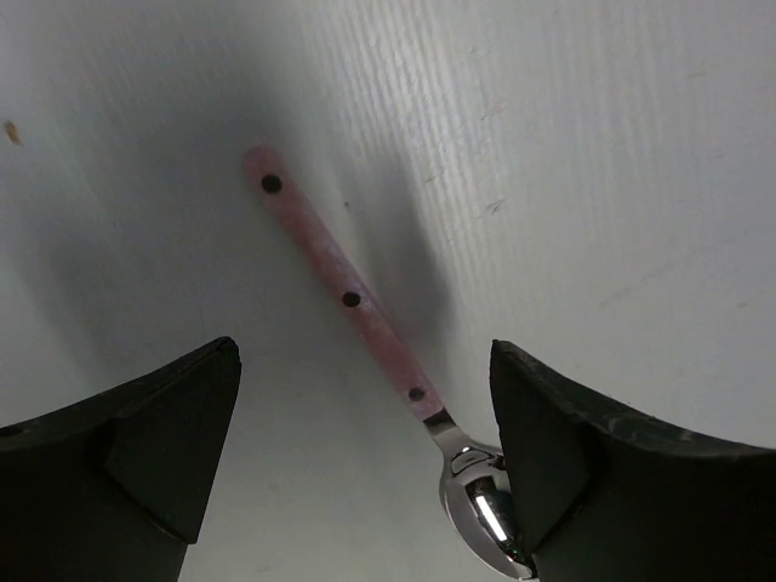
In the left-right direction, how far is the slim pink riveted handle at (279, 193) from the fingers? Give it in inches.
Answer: Left: 1.0 inches.
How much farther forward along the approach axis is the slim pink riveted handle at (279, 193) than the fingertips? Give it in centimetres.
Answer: 3.8 centimetres.
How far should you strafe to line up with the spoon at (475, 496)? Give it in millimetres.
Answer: Right: 45 millimetres.
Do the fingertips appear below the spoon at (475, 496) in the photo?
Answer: No.
